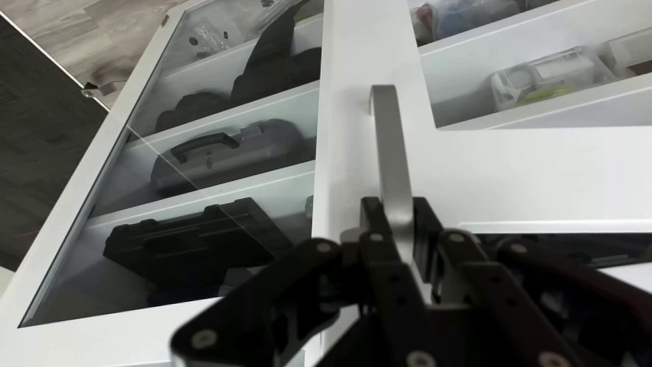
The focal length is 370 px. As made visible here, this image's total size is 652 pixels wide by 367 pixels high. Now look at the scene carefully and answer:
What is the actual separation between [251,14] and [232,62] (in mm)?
333

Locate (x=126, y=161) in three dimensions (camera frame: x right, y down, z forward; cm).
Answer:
(-44.5, -4.9, 82.5)

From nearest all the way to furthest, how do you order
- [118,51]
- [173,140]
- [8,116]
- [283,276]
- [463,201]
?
[283,276] → [463,201] → [173,140] → [118,51] → [8,116]

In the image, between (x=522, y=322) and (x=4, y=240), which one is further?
(x=4, y=240)

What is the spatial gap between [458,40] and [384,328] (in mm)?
639

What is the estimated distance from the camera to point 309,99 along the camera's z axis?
0.718 meters

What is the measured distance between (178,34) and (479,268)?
1234 millimetres

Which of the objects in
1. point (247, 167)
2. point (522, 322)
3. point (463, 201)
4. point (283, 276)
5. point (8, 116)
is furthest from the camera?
point (8, 116)

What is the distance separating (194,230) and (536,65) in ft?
2.097

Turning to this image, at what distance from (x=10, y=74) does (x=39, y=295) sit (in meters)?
1.529

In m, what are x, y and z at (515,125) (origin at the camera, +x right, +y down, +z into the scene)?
(0.239, -0.076, 0.479)

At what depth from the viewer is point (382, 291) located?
9.3 cm

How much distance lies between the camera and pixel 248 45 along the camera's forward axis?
3.101 ft

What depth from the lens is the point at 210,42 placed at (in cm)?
125.4

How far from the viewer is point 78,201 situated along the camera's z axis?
71.0cm

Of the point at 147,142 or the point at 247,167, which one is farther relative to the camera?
the point at 147,142

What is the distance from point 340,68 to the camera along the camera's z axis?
0.869ft

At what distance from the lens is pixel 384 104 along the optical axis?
0.640 ft

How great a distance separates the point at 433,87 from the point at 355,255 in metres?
0.620

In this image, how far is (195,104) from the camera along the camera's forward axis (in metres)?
0.955

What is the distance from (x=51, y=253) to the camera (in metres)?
0.637

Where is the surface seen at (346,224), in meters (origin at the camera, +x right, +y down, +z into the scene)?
(0.009, 0.020, 0.180)

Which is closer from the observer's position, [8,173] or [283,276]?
[283,276]
